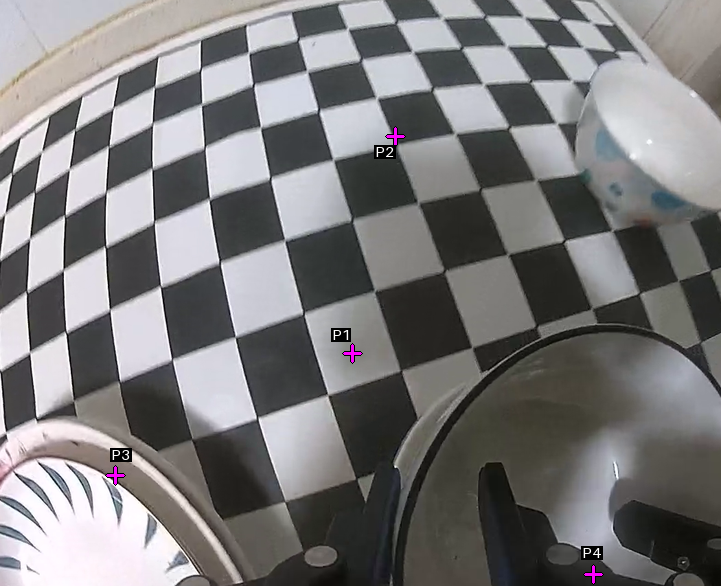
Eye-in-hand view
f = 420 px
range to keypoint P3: 15 centimeters
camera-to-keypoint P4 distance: 6 centimeters
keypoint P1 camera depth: 20 centimeters
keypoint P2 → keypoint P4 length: 24 centimeters
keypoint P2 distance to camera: 24 centimeters
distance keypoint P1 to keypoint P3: 13 centimeters
